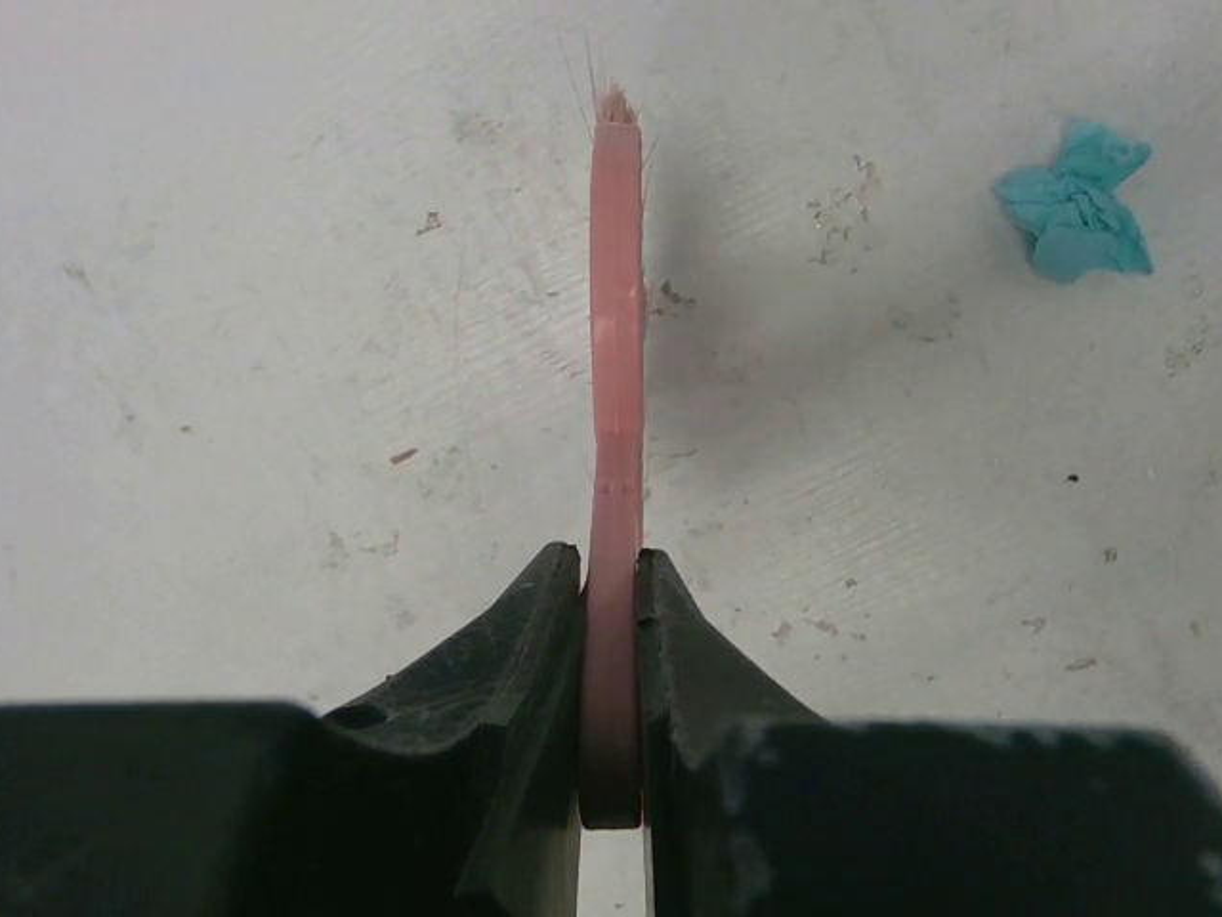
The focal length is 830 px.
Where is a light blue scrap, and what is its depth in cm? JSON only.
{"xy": [1079, 224], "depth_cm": 26.7}
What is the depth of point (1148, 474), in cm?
29.5
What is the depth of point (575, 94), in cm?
29.4
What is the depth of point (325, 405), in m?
0.34
